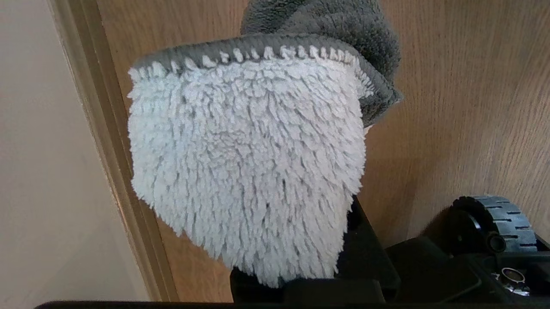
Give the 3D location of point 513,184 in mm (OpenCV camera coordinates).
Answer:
(407, 45, 472)

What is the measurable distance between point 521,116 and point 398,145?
0.615ft

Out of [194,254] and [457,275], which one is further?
[194,254]

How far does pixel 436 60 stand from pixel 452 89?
0.176 ft

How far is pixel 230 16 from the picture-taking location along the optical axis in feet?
1.31

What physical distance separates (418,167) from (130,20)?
20.21 inches

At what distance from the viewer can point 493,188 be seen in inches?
18.82

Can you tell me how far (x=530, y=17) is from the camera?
388 mm

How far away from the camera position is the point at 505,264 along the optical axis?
0.34 metres

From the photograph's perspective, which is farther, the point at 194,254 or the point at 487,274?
the point at 194,254

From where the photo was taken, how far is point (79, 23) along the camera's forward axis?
1.353ft

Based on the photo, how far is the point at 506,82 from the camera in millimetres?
418

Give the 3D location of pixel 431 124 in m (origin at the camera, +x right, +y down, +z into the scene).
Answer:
(0.253, -0.056, 0.449)

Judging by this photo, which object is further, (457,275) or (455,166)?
(455,166)

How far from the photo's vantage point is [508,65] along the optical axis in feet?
1.34

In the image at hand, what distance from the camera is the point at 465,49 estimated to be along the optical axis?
0.41m

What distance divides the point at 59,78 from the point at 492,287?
0.60 metres

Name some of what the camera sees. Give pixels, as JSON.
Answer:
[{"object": "cloth", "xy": [245, 163]}]
